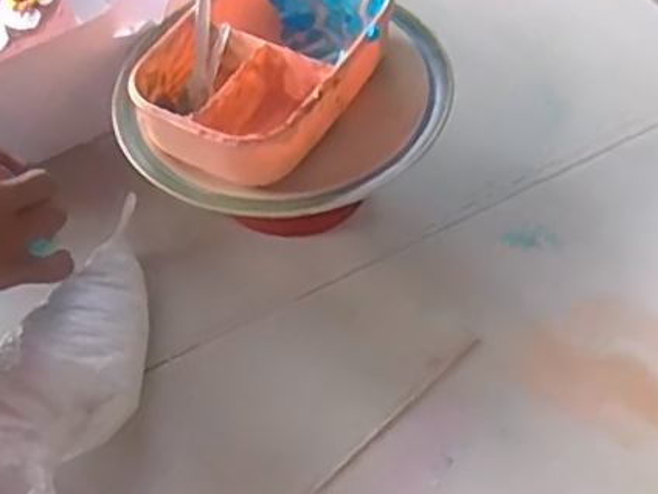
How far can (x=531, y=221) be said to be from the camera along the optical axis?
76.3 cm

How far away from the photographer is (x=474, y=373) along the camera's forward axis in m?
0.648

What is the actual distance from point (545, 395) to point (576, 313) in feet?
0.267

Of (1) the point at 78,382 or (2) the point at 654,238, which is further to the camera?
(2) the point at 654,238

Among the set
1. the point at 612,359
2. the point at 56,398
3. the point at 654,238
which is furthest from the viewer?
the point at 654,238

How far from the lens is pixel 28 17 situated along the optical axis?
2.619 feet

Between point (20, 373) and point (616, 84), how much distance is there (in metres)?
0.603

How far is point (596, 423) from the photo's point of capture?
626 millimetres

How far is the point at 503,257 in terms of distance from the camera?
2.435ft

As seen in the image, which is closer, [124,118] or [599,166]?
[124,118]

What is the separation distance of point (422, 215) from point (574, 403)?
0.206 metres

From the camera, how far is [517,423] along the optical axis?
2.055ft

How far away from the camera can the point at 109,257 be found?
0.702m

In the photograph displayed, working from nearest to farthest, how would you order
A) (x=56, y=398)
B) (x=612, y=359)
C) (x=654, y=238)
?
(x=56, y=398)
(x=612, y=359)
(x=654, y=238)

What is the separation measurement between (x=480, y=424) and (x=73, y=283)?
0.322m

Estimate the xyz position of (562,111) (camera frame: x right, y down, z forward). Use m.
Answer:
(0.221, -0.128, 0.838)

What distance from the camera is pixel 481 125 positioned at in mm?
818

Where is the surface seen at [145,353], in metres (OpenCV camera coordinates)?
(-0.140, 0.081, 0.665)

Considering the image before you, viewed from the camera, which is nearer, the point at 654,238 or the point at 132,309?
the point at 132,309

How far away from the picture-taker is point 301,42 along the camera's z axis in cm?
76.2

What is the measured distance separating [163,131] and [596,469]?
410 mm

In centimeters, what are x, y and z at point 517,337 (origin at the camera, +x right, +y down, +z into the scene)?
(14.0, 6.8, 65.4)

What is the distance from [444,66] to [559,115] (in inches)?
6.82
